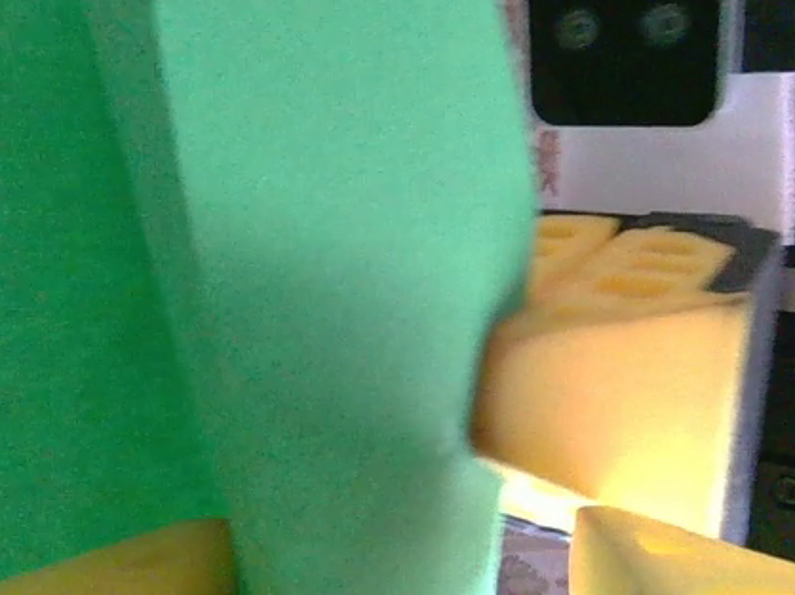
Query: In end-effector terms, how much left/right and up/down until the tool tip points at the green paper located at (310, 80), in cm? No need to be exact. Spell it out.
Result: one centimetre to the left / six centimetres up
